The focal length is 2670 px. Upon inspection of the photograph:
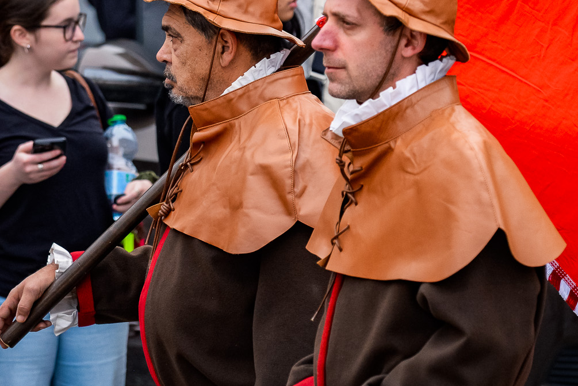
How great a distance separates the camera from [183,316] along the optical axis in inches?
227

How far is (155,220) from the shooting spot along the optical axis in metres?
6.30

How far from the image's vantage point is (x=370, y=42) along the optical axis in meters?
5.04

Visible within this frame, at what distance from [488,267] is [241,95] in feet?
4.59

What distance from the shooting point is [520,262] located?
4641 mm

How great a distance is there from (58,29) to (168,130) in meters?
0.48

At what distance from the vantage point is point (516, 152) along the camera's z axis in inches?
249

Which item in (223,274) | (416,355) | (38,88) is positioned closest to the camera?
(416,355)

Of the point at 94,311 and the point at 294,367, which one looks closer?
the point at 294,367

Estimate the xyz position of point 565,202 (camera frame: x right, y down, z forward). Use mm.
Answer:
(646, 22, 6219)

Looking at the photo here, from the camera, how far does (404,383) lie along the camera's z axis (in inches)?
180

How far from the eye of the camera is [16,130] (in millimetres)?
8041

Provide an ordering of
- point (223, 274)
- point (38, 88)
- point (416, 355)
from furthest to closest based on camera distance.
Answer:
point (38, 88)
point (223, 274)
point (416, 355)

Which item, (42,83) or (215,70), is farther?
(42,83)

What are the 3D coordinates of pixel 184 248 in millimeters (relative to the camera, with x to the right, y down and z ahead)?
(-230, 121, 5871)

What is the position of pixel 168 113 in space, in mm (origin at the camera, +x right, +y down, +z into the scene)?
(-360, -238, 8011)

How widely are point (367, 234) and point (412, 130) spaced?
215 millimetres

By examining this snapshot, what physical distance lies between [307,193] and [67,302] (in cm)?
99

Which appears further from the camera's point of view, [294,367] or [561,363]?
[561,363]

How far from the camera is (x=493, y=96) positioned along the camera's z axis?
6.39 m

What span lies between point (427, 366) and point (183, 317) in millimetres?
1328

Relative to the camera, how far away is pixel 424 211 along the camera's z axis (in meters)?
4.77

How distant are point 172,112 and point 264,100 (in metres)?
1.96
